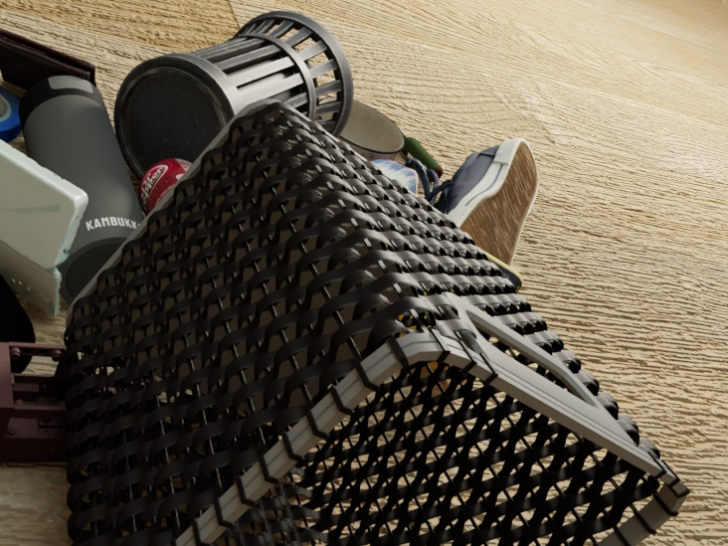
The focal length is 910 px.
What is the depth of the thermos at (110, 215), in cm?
80.6
